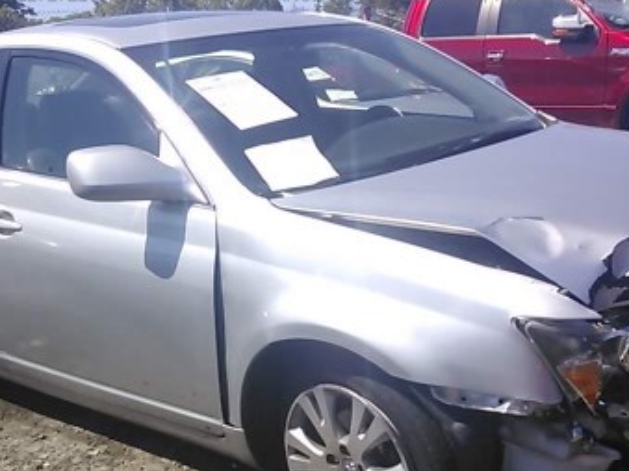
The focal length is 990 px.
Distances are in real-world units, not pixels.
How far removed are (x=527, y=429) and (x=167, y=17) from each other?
244 cm

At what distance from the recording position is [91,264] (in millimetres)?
3541

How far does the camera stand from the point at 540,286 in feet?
8.75

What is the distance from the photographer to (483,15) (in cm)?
990

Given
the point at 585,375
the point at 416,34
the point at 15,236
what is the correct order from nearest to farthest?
1. the point at 585,375
2. the point at 15,236
3. the point at 416,34

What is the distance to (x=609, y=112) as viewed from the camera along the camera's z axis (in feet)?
30.3

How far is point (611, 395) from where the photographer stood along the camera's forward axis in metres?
2.64

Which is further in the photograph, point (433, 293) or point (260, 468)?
point (260, 468)

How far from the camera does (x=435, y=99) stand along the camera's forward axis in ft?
13.6

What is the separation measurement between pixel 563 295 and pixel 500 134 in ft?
4.57

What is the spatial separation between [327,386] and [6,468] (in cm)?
168

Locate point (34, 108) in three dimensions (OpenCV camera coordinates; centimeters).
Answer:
(-110, -50, 397)

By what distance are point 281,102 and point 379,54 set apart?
33.4 inches

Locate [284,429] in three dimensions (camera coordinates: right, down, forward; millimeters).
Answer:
(-98, 640, 3230)

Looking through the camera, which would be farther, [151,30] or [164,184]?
[151,30]

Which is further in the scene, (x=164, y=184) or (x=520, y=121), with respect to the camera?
(x=520, y=121)

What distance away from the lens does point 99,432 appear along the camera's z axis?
4217 millimetres

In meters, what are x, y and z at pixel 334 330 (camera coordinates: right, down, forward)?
(0.06, 0.28, 2.89)

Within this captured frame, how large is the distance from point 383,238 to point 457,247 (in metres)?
0.22

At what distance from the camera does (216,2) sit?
25.5 m

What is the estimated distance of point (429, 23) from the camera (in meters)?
10.3

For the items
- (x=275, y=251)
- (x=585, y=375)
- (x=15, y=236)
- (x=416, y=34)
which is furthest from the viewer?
(x=416, y=34)

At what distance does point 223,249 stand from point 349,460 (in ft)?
2.58
